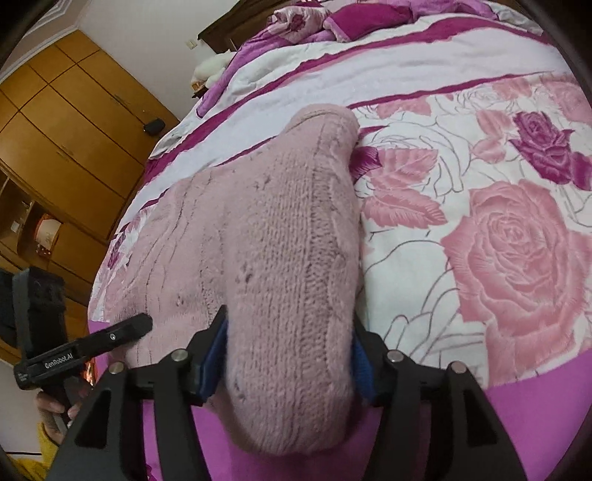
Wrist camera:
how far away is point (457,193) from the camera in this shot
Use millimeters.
I'd say 110mm.
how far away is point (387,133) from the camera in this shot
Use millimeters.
I'd say 170mm.
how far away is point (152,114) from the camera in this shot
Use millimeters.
I'd say 1769mm.
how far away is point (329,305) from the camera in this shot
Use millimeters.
I'd say 83mm.
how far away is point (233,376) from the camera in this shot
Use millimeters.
I'd say 80mm.
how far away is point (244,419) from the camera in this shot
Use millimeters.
I'd say 74mm.
